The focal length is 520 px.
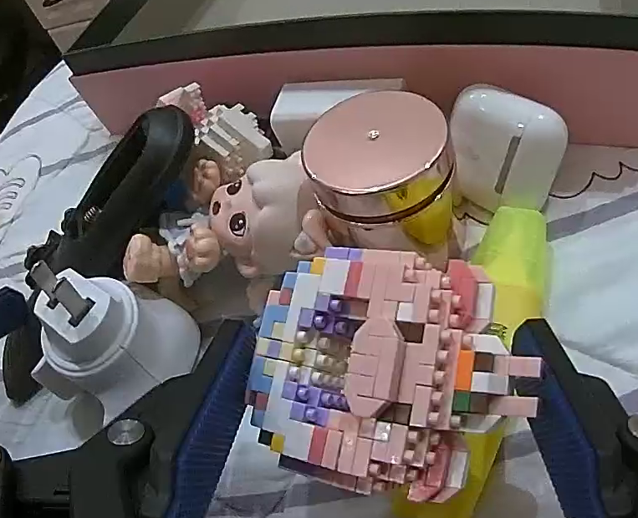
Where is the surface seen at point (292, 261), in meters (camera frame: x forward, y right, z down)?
(0.172, -0.009, 0.001)

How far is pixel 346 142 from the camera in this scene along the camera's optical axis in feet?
0.495

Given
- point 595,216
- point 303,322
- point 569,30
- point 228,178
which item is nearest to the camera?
point 303,322

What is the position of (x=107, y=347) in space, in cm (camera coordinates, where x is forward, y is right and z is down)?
(14.9, -6.5, 2.8)

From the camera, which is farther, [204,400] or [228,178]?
[228,178]

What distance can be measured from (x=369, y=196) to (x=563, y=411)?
7.9 centimetres

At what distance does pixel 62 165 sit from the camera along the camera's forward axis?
0.279m

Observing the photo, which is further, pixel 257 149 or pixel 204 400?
pixel 257 149

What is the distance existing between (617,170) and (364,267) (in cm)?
12.3

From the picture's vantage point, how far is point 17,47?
1445mm

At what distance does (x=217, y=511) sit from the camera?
15.0cm

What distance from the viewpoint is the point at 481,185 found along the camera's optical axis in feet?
0.558

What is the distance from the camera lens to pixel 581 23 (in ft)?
0.453

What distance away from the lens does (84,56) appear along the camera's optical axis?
0.231 metres

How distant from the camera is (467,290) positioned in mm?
105

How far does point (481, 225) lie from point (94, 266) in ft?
0.447

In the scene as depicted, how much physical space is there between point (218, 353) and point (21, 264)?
0.649 feet

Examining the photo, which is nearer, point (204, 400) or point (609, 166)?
point (204, 400)

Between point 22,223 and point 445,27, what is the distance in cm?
24.5

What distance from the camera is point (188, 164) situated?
192 millimetres

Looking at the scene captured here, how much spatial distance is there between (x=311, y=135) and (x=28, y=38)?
1.862 m

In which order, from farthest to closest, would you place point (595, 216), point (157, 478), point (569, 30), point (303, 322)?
point (595, 216)
point (569, 30)
point (303, 322)
point (157, 478)

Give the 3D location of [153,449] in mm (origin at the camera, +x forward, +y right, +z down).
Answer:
(79, -28, 32)
